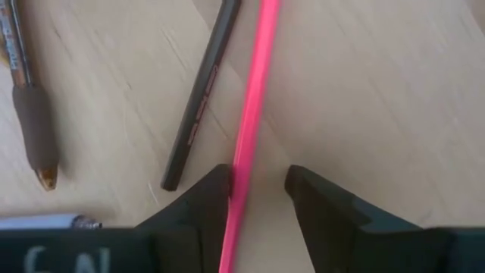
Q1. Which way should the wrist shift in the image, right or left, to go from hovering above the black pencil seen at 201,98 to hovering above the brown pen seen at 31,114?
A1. Left

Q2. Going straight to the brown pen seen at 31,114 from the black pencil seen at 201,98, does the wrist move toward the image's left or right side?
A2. Left

